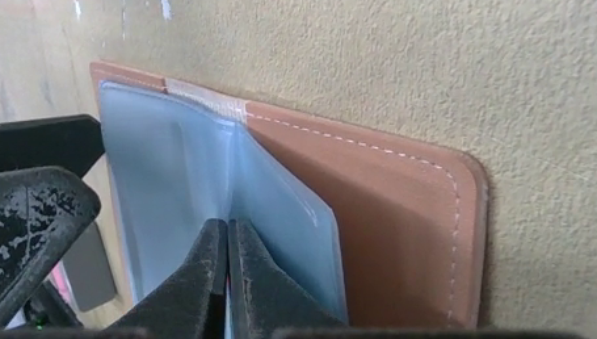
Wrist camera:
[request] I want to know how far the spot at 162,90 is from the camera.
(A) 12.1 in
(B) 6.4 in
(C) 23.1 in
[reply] (B) 6.4 in
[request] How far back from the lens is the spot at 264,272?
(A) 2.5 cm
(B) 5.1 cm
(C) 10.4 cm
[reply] (C) 10.4 cm
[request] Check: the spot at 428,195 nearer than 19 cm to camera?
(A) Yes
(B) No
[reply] (A) Yes
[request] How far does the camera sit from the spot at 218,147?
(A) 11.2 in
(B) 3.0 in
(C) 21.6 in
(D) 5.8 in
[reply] (D) 5.8 in
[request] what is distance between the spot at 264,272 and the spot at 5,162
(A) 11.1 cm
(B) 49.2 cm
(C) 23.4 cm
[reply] (A) 11.1 cm
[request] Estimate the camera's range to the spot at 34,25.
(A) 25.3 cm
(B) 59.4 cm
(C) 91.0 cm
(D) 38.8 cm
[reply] (A) 25.3 cm
